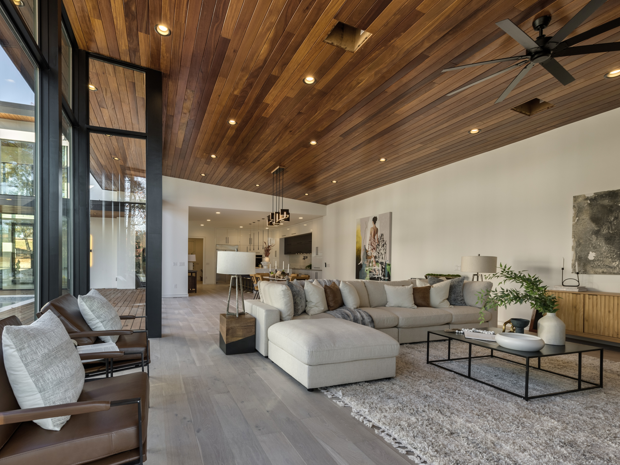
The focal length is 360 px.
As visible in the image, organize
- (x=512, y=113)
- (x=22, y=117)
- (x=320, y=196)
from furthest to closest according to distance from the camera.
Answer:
(x=320, y=196) → (x=512, y=113) → (x=22, y=117)

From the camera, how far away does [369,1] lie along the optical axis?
9.33ft

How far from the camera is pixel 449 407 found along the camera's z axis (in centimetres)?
268

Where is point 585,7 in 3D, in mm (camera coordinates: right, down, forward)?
(1715, -1396, 2224)

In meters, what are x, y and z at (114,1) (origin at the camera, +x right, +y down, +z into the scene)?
(-1.73, -2.05, 3.22)

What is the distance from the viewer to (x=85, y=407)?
52.8 inches

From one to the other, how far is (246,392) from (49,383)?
178 cm

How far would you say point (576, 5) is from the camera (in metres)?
2.82

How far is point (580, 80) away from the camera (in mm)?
3994

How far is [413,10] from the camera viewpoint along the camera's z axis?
2.91 metres

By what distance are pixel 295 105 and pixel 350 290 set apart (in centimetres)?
256

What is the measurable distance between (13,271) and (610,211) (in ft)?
21.0

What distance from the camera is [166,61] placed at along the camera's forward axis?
172 inches

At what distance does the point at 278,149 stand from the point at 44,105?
4158mm

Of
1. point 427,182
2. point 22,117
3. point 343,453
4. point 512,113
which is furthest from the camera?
point 427,182

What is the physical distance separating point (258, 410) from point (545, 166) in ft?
18.0

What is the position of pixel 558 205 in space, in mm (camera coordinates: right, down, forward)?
(3733, -404, 5386)

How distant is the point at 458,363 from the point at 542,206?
127 inches

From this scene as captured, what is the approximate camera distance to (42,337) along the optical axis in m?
1.58

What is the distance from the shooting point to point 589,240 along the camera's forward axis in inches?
195

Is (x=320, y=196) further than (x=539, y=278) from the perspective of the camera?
Yes

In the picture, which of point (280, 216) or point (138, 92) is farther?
point (280, 216)
